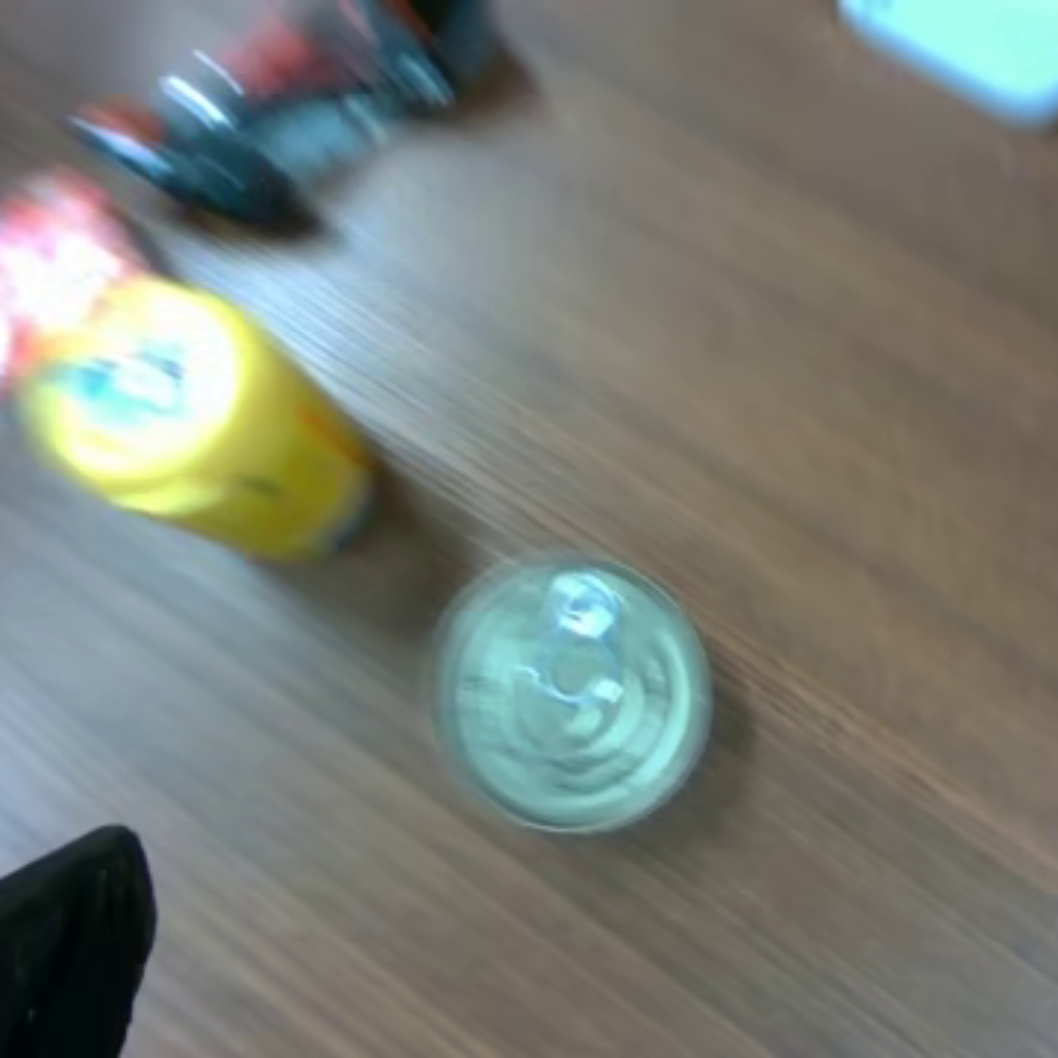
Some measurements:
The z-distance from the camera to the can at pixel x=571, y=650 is 11 inches.
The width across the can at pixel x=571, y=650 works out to 3 inches.
